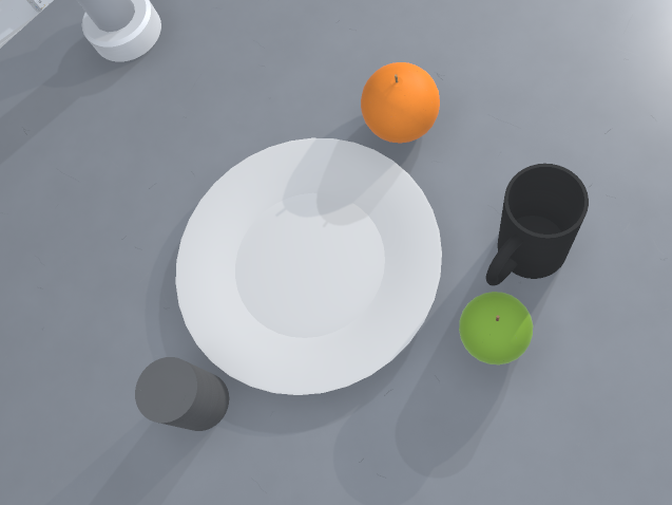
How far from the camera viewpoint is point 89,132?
0.743m

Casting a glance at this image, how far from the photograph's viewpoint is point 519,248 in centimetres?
53.8

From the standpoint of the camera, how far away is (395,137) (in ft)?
2.065

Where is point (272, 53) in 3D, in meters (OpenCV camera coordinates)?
(-0.072, -0.226, 0.736)

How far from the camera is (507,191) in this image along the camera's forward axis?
51.5 cm

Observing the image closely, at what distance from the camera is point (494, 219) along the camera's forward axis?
620 mm

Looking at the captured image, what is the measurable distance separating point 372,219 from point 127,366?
0.917 ft

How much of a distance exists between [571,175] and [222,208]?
0.342 m

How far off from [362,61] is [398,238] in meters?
0.218

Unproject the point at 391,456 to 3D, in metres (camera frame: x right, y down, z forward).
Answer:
(0.049, 0.179, 0.562)

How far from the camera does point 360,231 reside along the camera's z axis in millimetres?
636

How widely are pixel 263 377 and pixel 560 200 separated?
12.21 inches

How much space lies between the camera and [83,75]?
0.773 m

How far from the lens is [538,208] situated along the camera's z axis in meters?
0.593

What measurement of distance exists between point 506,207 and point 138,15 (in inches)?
19.27

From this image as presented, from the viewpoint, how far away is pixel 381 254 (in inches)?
24.58

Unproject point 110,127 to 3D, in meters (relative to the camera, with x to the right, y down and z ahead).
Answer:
(-0.255, -0.141, 0.740)

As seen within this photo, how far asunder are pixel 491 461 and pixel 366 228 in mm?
244
